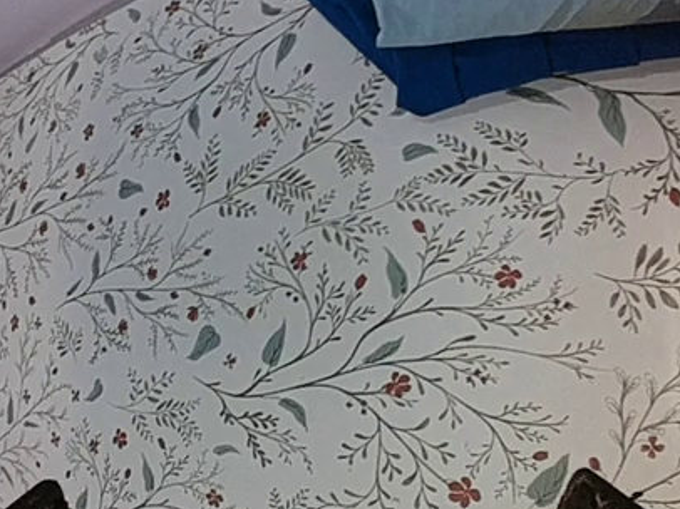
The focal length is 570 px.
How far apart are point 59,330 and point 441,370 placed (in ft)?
1.164

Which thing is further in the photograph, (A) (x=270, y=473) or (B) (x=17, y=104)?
(B) (x=17, y=104)

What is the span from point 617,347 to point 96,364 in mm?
398

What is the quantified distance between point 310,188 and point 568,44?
0.192 metres

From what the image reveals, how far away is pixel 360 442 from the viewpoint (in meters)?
0.340

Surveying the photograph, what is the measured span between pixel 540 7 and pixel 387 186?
0.482 ft

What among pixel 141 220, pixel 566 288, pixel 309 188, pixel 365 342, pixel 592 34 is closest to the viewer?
pixel 592 34

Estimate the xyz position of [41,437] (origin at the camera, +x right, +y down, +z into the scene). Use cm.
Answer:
(-28.1, 17.9, 47.4)

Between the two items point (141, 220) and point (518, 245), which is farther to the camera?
point (141, 220)

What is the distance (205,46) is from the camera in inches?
18.04

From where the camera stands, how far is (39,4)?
539 millimetres

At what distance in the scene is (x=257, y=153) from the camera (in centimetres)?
41.2

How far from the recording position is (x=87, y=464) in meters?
0.440

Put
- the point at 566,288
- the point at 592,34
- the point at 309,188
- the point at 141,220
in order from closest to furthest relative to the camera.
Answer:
1. the point at 592,34
2. the point at 566,288
3. the point at 309,188
4. the point at 141,220

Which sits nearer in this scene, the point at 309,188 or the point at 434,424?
the point at 434,424

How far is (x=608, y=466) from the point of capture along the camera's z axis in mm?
274

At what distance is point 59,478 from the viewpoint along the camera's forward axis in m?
0.455

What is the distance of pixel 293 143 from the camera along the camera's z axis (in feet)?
1.305

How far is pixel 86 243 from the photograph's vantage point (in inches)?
18.99

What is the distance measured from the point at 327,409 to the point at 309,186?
0.148 metres

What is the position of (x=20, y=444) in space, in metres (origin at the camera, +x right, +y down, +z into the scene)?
(-0.315, 0.195, 0.488)

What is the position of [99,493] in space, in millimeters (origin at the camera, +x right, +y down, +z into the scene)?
(-201, 206, 429)

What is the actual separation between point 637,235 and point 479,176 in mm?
100
